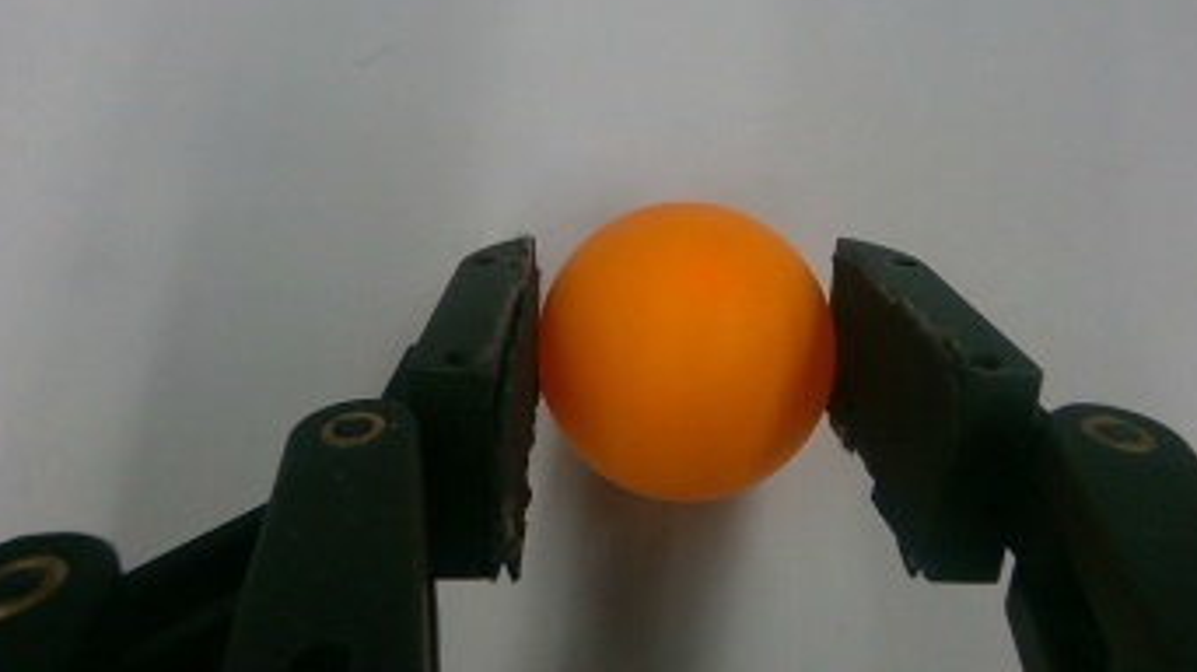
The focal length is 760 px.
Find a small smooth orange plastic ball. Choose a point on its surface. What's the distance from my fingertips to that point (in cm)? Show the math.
Where the fingertips would meet: pixel (684, 302), depth ≈ 11.4 cm
Small smooth orange plastic ball: pixel (684, 355), depth ≈ 7.6 cm
Forward = object depth − fingertip depth = 7.6 − 11.4 = -3.8 cm
Right of the fingertips ≈ -0.3 cm
Down from the fingertips ≈ 0.3 cm
Total distance = √(forward² + right² + down²) = √((-3.8)² + (-0.3)² + 0.3²) = 3.8 cm
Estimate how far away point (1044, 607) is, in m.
0.06
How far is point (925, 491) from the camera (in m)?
0.07
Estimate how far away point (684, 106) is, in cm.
14.2
